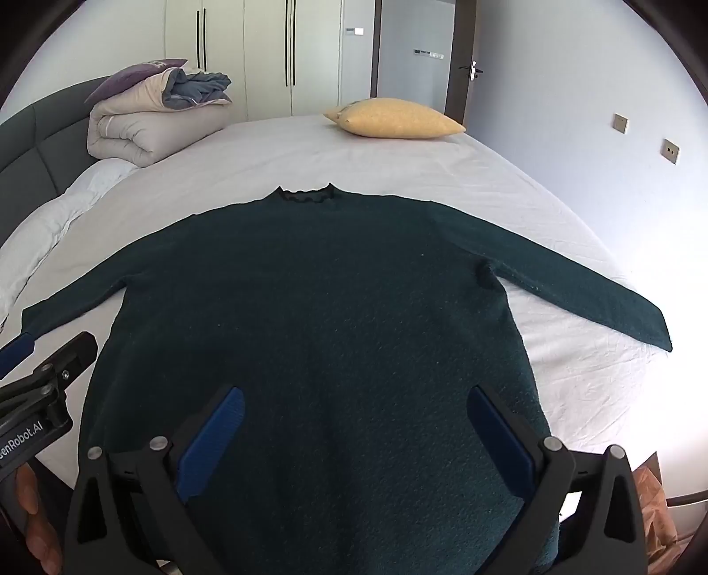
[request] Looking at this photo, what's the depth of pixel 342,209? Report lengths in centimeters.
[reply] around 36.8 cm
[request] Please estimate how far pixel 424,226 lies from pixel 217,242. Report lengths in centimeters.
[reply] around 26.3 cm
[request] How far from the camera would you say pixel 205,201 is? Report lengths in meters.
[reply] around 0.462 m
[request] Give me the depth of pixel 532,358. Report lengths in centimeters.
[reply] around 21.3 cm
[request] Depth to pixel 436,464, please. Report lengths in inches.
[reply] around 6.0 in
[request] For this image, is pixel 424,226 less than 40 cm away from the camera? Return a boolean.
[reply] true
